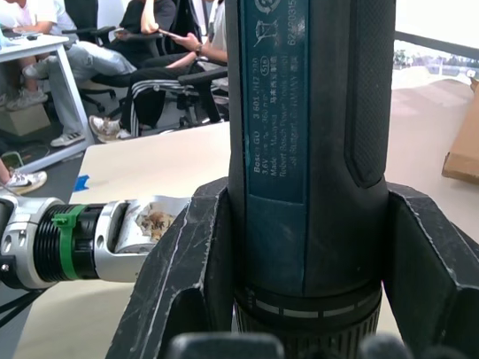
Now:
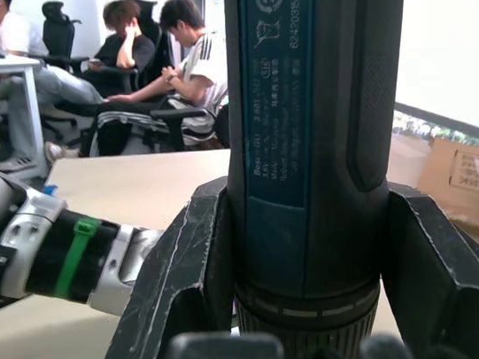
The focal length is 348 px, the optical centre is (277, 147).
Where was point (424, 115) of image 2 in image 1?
[465, 51]
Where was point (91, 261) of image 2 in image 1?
moved
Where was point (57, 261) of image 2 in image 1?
moved
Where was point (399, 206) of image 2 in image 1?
on the gripper
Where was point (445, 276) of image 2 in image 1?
on the gripper
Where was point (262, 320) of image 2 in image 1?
on the gripper
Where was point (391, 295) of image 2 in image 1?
on the gripper
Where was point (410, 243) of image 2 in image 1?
on the gripper
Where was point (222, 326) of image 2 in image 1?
on the gripper
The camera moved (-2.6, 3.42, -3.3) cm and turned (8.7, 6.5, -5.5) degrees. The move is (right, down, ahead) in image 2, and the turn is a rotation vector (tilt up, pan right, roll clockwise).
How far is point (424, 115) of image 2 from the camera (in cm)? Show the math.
In image 1: (465, 51)
Lens distortion: small
With the camera's turn undone = (465, 51) rotated by (-8.7, -6.5, 5.5) degrees = (418, 124)
Shift in y = 124 - 115 = 9 px, too small to triangulate
Depth: about 89.5 cm
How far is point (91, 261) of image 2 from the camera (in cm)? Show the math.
In image 1: it moved, so can't triangulate
Depth: about 23.3 cm
